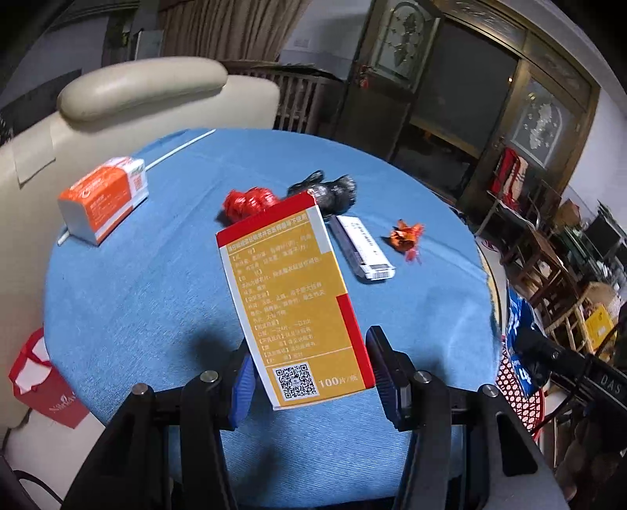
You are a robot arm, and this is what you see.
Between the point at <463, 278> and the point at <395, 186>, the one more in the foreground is the point at <463, 278>.
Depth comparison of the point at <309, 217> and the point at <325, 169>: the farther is the point at <325, 169>.
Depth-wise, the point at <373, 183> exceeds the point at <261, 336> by 45 centimeters.
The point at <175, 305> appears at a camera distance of 21 centimeters.
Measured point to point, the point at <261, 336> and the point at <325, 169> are 51 centimeters apart.
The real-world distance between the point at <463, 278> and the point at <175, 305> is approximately 42 centimeters.
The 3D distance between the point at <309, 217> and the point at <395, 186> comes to 56 centimeters.
